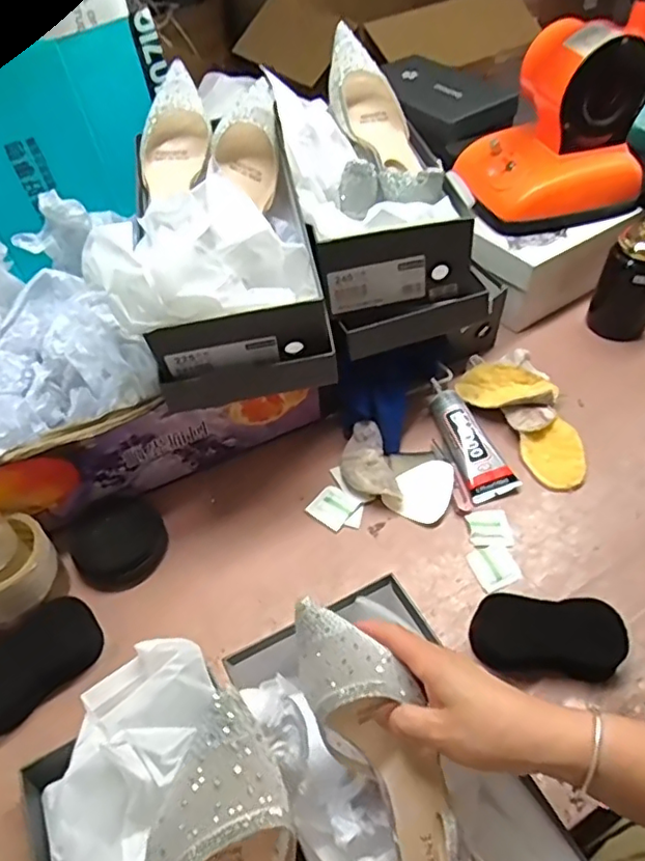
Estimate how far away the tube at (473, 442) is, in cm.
70.5
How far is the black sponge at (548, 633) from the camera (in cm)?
55.5
